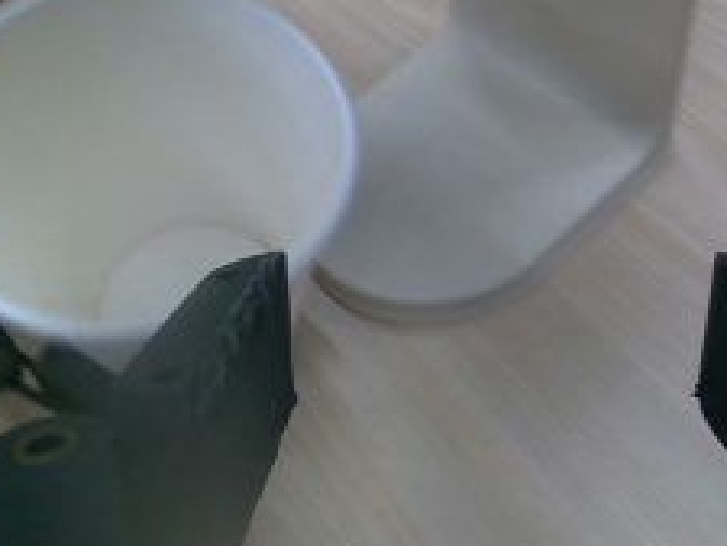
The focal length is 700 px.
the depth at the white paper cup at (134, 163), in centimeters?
It's 19.0 centimeters away.
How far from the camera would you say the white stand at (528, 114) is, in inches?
Around 9.8 inches.
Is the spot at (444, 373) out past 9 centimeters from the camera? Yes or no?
Yes.
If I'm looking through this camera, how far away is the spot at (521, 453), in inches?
About 7.8 inches.
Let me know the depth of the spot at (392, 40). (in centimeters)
30.4 centimeters, roughly.
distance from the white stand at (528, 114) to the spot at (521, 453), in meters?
I'd say 0.121 meters.
